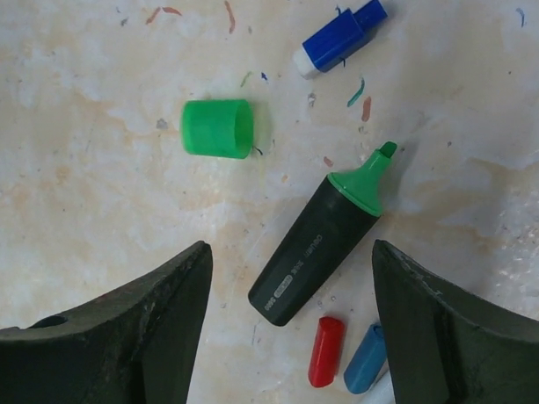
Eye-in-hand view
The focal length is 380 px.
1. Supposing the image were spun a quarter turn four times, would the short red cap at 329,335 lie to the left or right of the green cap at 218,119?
right
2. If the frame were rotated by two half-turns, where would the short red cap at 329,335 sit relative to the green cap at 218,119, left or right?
right
